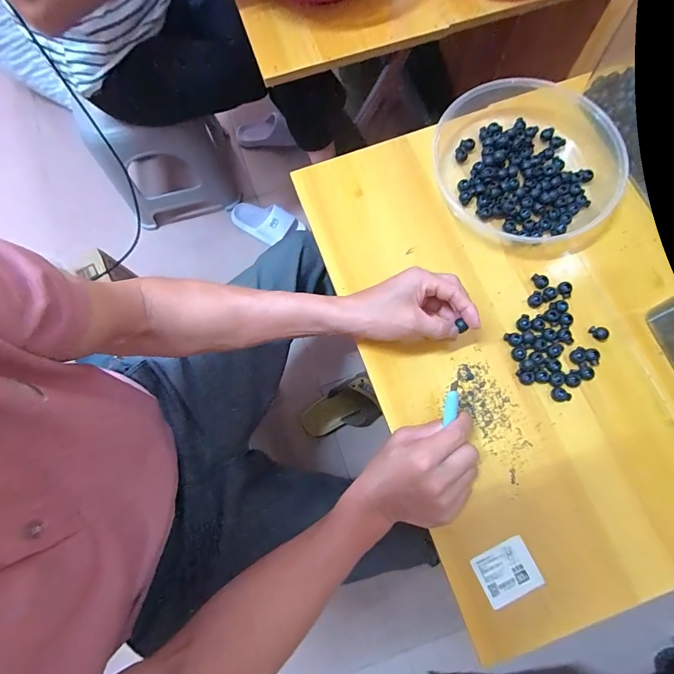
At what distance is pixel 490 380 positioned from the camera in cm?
40.4

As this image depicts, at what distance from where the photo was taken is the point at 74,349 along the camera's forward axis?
296 millimetres

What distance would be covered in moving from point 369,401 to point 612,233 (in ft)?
1.850

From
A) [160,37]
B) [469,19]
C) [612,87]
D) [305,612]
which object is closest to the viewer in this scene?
[305,612]

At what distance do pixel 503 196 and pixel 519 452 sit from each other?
31.0cm

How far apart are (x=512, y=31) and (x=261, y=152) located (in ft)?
2.263

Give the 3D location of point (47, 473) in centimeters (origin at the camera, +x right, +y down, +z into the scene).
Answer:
(-20.0, 9.4, 24.3)

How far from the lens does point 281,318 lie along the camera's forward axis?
366 millimetres

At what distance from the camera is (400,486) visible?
1.110 feet

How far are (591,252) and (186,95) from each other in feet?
2.527

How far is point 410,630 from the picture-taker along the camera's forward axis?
0.777 metres

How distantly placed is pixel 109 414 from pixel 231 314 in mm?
141

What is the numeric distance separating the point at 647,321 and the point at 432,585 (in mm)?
711

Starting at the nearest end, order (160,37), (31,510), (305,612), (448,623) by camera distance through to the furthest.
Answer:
(31,510) → (305,612) → (160,37) → (448,623)

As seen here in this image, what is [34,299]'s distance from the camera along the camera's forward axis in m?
0.245

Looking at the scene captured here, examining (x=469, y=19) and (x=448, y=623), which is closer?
(x=469, y=19)

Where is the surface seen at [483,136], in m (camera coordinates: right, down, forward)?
(0.197, -0.268, 0.472)

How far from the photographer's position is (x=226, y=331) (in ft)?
1.236

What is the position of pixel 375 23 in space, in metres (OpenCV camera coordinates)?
(0.060, -0.492, 0.553)

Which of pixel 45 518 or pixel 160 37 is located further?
pixel 160 37

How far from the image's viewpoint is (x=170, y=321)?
1.179 feet

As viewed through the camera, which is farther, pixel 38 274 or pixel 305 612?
pixel 305 612

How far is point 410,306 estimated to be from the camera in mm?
344
